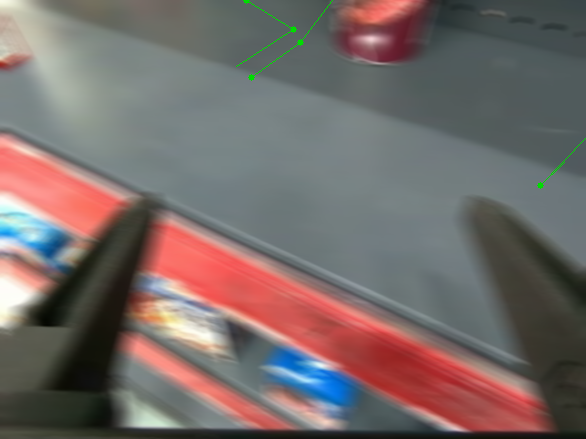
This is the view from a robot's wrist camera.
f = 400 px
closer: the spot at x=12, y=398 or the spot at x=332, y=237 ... The spot at x=12, y=398
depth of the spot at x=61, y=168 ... 276 millimeters
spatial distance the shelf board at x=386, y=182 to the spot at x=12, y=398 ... 237 millimeters
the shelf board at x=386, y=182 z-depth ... 265 millimeters
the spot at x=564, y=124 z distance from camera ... 299 millimeters
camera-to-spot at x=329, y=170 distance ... 268 millimeters
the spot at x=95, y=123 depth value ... 290 millimeters
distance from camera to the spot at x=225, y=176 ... 263 millimeters
